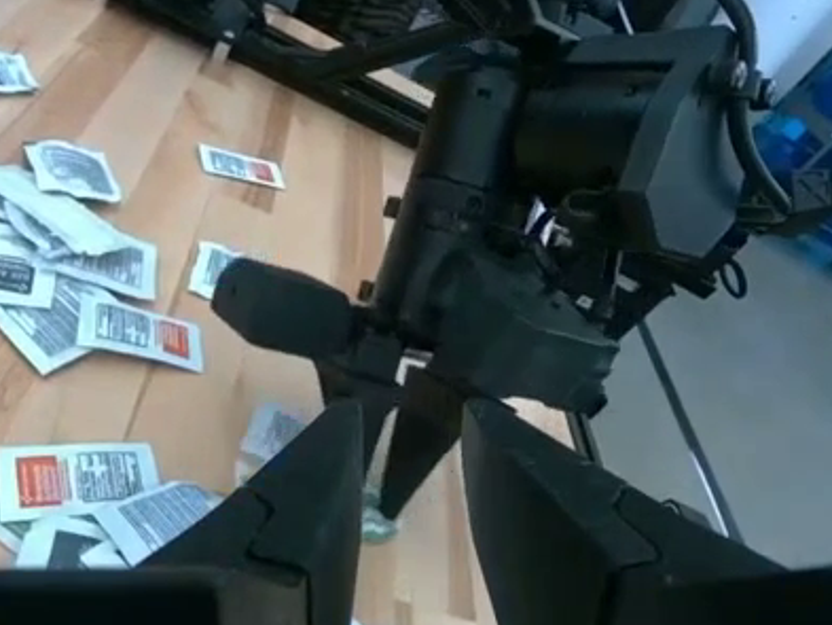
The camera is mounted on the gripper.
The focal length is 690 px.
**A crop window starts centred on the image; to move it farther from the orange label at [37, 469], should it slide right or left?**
Right.

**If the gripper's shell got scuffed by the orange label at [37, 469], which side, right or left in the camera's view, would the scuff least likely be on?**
Right.

